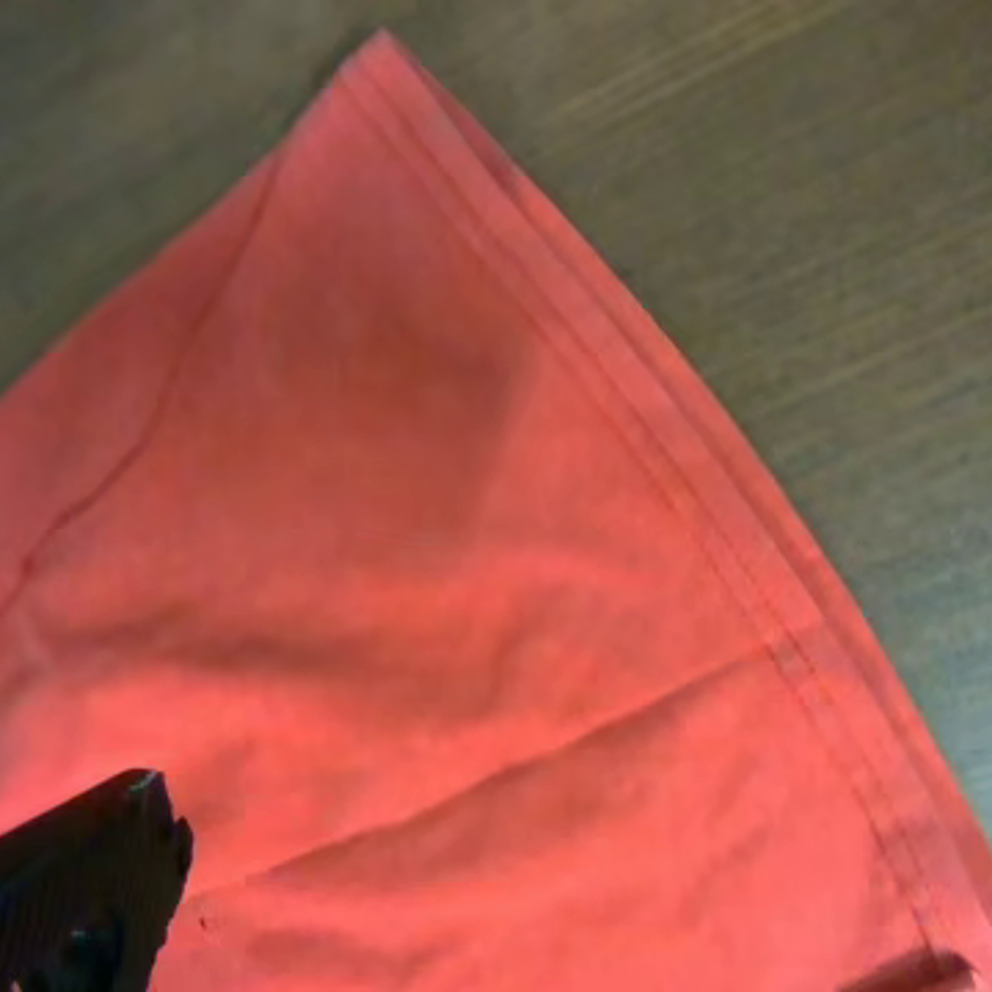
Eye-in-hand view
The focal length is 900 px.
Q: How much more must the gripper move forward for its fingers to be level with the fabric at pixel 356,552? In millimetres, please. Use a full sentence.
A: Projected onto the approach axis, the distance from the fingertips to the fabric at pixel 356,552 comes to 115 mm.
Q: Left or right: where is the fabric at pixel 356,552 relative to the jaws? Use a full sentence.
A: Relative to the gripper, the fabric at pixel 356,552 is on the left.
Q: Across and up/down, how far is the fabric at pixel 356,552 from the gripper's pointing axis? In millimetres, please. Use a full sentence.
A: To line the gripper up with the fabric at pixel 356,552 in its own frame, it should move 56 mm left and 29 mm down.
